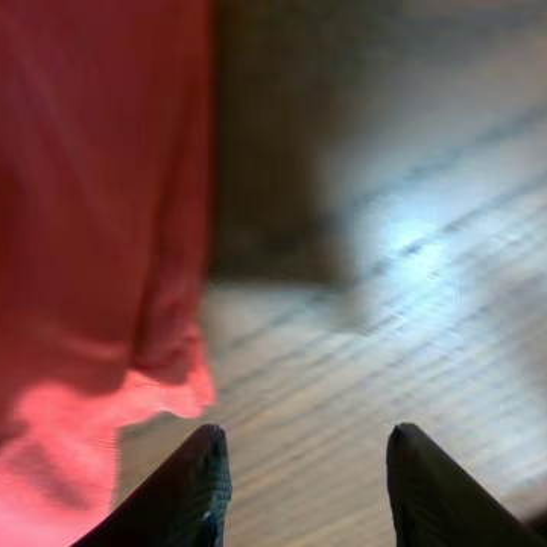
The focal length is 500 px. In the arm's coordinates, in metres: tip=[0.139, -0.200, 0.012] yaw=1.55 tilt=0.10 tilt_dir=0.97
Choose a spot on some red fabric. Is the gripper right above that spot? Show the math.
Red fabric: pixel (12, 108)
Going straight down, the gripper lands at: (295, 364)
Error right in the image ≈ -0.041 m
Error up in the image ≈ 0.062 m
Image right, in the arm's axes = (cos(yaw), sin(yaw)) = (cos(1.55), sin(1.55)) = (0.021, 1.000)
Image up, in the arm's axes = (-sin(yaw), cos(yaw)) = (-1.000, 0.021)
Move = error right · image right + error up · image up = -0.041 · (0.021, 1.000) + 0.062 · (-1.000, 0.021) = (-0.063, -0.040) m
Target = tip + move = (0.139, -0.200) + (-0.063, -0.040) = (0.076, -0.240) m
Length of the move = √((-0.063)² + (-0.040)²) = 0.075 m
Lined up (within 0.02 m)? 0.075 ≥ 0.02, so no
